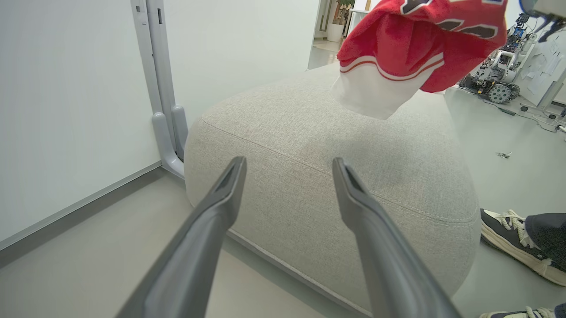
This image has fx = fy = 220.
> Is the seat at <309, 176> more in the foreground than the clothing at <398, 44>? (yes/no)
No.
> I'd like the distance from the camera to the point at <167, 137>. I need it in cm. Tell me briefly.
The point at <167, 137> lies at roughly 64.2 cm from the camera.
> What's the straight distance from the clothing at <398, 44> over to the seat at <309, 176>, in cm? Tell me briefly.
Straight-line distance, the clothing at <398, 44> to the seat at <309, 176>: 19.9 cm.
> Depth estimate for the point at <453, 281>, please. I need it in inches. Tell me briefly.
The estimated depth of the point at <453, 281> from the camera is 10.8 in.
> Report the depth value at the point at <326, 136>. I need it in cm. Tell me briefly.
From the viewpoint of this photo, the point at <326, 136> is 36.4 cm away.
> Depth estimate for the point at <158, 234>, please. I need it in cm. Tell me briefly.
The camera sees the point at <158, 234> at a depth of 54.1 cm.
